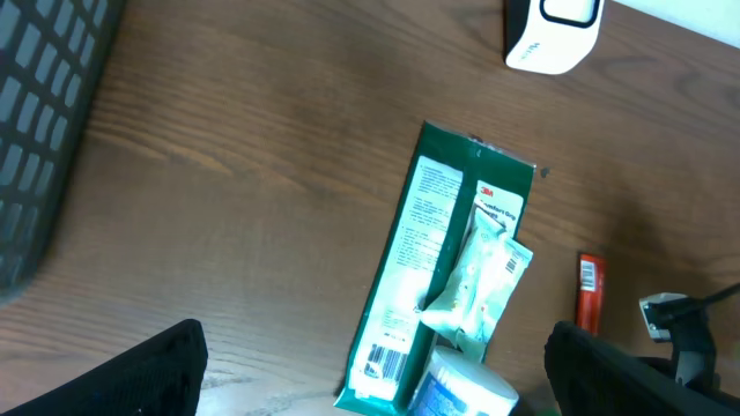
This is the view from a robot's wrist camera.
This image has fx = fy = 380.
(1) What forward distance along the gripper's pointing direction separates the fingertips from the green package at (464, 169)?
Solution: around 31.5cm
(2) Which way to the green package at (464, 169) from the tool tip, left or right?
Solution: right
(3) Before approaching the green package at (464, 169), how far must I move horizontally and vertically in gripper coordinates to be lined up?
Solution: right 10.0cm, down 6.9cm
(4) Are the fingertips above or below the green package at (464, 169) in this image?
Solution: below
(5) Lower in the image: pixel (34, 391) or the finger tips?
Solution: pixel (34, 391)
